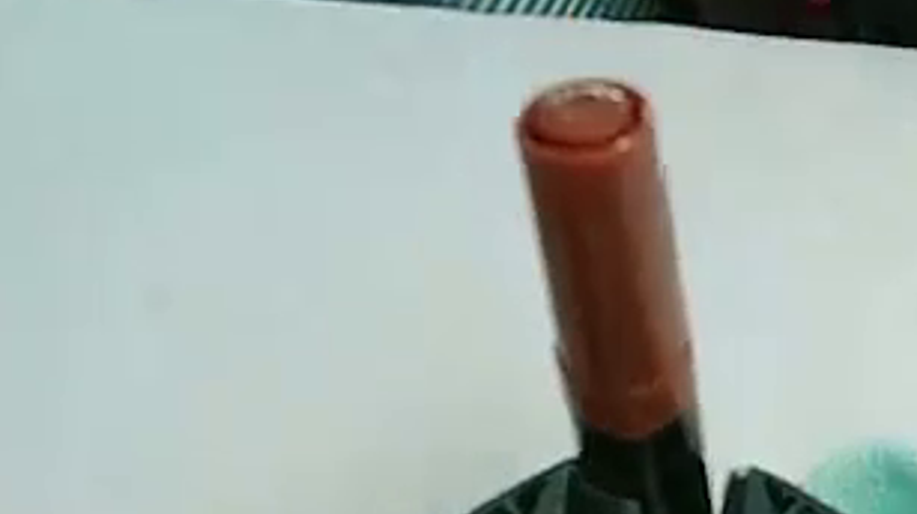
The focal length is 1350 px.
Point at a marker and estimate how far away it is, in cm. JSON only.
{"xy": [586, 135], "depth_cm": 12.2}
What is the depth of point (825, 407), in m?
0.40
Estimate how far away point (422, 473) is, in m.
0.42
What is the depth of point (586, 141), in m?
0.12
